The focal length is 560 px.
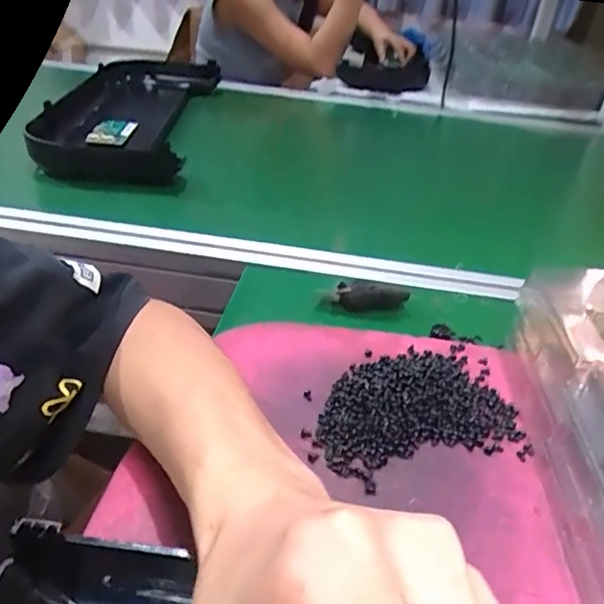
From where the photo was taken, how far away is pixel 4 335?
277 millimetres

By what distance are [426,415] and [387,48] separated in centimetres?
133.8

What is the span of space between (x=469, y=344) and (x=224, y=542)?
0.285 m

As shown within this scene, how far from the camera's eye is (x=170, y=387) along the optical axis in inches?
10.53

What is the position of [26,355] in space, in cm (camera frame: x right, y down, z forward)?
(-14.1, 2.7, 28.7)

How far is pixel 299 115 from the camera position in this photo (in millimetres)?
1201

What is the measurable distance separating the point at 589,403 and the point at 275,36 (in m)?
1.201

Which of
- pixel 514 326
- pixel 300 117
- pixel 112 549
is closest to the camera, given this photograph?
pixel 112 549

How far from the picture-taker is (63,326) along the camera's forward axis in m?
0.304

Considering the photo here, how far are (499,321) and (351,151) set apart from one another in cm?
80.7

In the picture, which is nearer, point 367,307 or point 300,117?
point 367,307

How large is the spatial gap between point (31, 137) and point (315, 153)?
68.5 cm

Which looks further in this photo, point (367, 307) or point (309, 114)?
point (309, 114)

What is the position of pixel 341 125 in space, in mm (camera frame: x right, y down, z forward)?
(80, -359, 1142)

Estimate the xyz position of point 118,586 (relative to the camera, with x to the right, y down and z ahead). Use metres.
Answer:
(-0.073, 0.113, 0.223)

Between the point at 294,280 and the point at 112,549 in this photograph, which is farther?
the point at 294,280

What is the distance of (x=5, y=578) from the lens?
0.218m

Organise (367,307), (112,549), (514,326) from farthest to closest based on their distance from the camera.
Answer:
1. (367,307)
2. (514,326)
3. (112,549)

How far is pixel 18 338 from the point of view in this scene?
0.281m

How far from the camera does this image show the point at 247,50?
1278 millimetres

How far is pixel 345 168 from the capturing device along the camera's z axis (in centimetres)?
120.3

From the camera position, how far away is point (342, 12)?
1.121 meters

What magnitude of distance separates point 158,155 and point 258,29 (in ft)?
2.554
